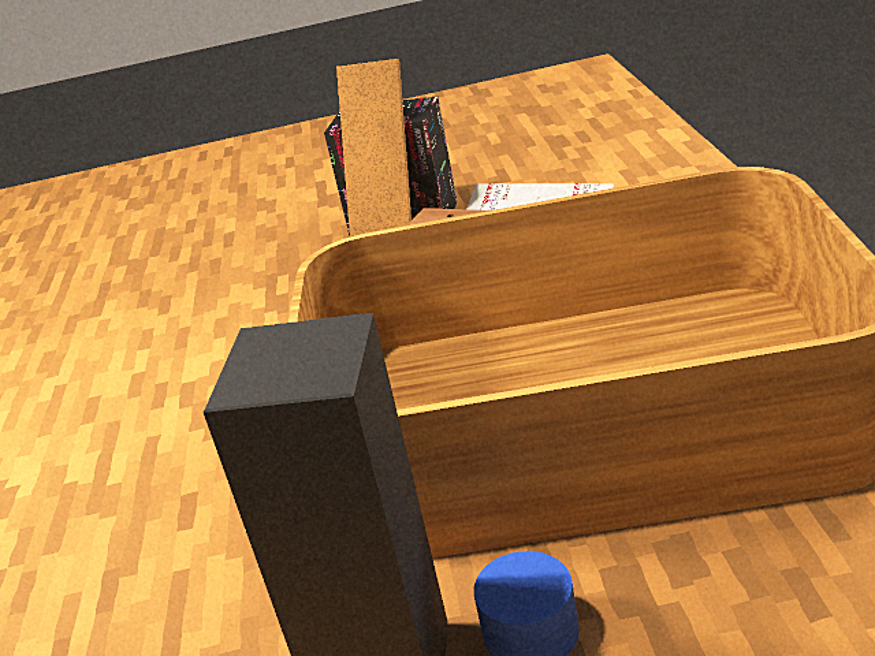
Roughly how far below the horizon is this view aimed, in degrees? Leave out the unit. 30
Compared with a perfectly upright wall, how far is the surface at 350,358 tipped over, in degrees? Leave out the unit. 90
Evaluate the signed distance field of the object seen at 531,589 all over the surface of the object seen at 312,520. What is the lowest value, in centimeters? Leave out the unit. 1.6
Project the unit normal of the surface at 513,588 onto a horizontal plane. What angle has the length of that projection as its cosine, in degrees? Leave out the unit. 90
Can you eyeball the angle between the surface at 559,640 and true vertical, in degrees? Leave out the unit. 0
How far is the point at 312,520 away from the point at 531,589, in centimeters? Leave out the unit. 11.9
